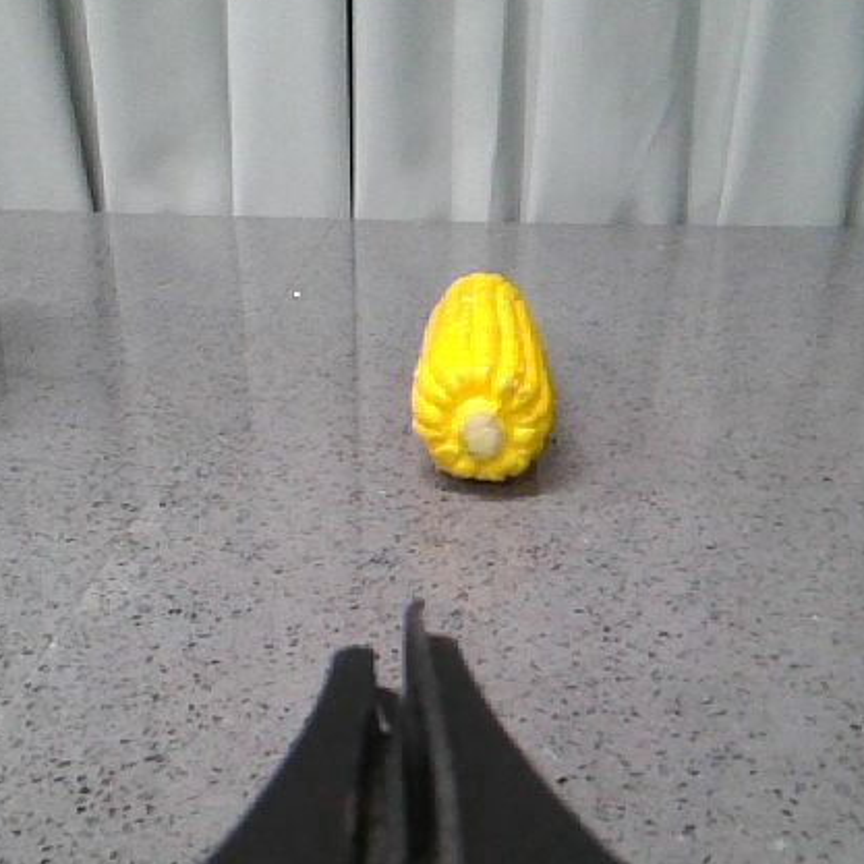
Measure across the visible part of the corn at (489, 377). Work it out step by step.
Real size ~ 4.6 cm
Edge pixels: (415, 377), (548, 377)
Size in the image = 548 - 415 = 133 px
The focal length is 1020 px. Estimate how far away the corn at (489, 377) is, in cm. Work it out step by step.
Distance = focal length * real size / size in the image = 1020 * 4.6 / 133 = 35.3 cm
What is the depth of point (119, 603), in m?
0.294
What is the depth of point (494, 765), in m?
0.085
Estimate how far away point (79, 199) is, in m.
0.777
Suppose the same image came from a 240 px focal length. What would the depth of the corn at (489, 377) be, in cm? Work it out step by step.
Distance = focal length * real size / size in the image = 240 * 4.6 / 133 = 8.3 cm
